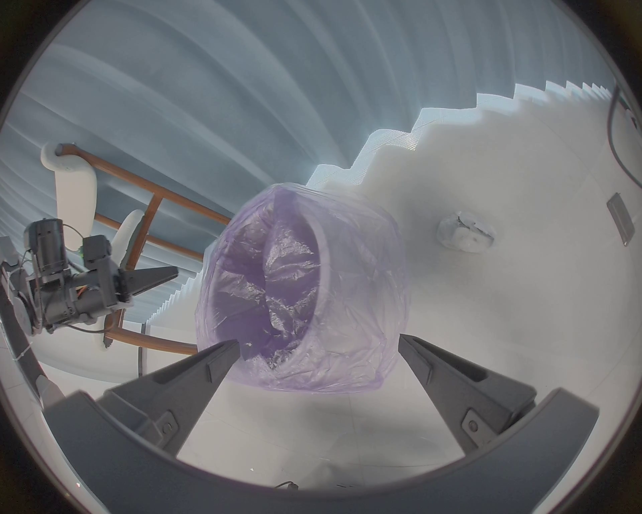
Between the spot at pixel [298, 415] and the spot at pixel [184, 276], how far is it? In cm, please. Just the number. 99.4
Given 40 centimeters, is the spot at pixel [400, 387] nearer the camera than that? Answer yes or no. Yes.
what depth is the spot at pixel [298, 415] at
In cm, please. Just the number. 30.5
